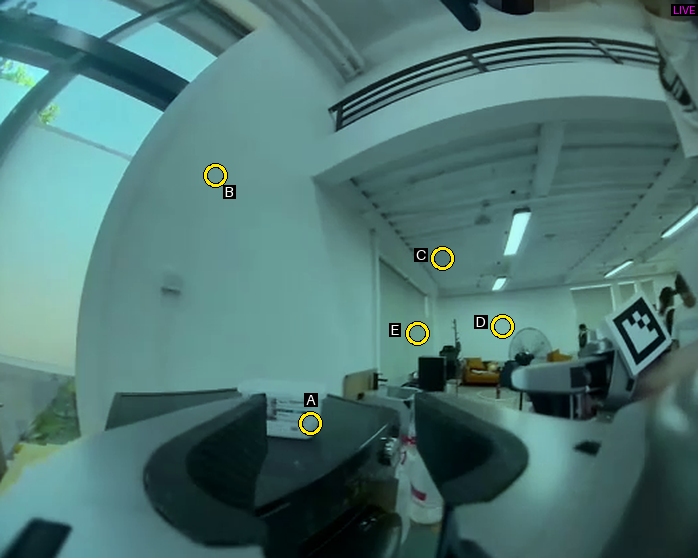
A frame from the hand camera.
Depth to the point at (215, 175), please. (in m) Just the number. 0.94
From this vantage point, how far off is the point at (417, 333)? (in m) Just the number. 4.26
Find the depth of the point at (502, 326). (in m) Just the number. 4.11
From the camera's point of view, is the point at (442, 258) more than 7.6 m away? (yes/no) no
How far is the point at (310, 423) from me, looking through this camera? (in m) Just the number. 0.30
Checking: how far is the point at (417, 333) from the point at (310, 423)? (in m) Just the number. 4.37
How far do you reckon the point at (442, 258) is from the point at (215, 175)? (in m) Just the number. 3.76
